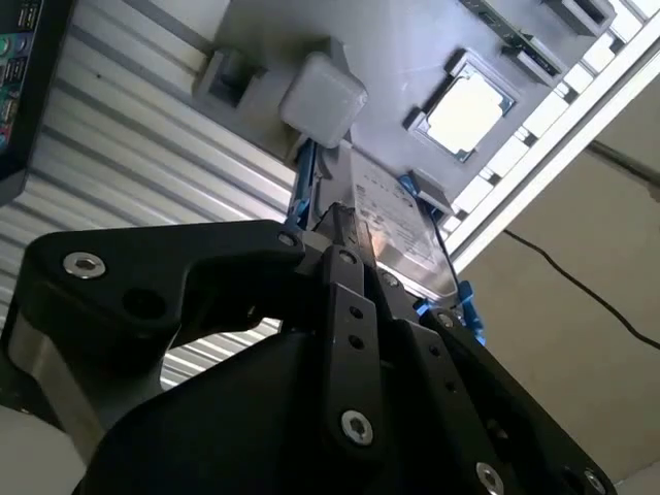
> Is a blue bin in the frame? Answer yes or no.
No
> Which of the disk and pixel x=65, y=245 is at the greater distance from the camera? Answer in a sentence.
From the camera's viewpoint, the farther of the disk and pixel x=65, y=245 is the disk.
